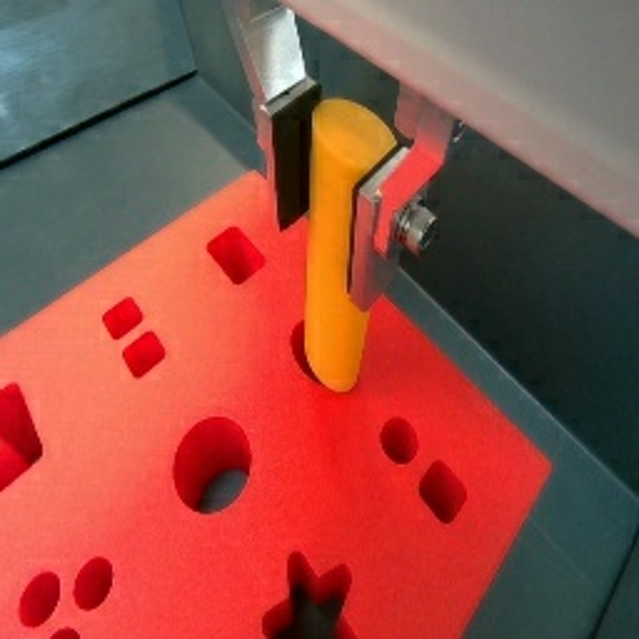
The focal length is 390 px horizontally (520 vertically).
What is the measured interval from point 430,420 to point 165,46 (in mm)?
413

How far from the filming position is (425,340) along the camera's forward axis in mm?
213

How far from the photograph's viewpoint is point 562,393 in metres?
0.240

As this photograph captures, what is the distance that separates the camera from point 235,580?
0.156m

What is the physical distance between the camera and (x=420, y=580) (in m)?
0.157

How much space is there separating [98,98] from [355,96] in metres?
0.272

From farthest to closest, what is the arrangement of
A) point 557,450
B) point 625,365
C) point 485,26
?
1. point 557,450
2. point 625,365
3. point 485,26

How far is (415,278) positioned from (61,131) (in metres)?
0.352

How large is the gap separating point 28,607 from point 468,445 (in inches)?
7.64

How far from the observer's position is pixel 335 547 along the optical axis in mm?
163

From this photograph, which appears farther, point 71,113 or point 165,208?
point 71,113

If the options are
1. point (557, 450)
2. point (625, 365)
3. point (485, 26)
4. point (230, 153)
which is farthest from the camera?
point (230, 153)

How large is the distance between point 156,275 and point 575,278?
0.795 feet

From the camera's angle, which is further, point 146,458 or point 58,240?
point 58,240

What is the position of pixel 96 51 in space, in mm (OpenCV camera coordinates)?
(-220, -205, 392)

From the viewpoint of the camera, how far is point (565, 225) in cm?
21.6

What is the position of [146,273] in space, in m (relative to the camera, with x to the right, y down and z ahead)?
(-0.100, -0.021, 0.232)

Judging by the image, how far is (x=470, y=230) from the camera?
0.258m

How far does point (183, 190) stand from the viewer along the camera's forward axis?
34.6 cm

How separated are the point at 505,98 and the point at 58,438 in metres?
0.205

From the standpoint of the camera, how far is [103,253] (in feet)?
1.013

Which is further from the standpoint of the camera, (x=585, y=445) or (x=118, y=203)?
(x=118, y=203)

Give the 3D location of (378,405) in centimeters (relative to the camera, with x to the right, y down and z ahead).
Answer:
(3.3, 3.2, 19.4)
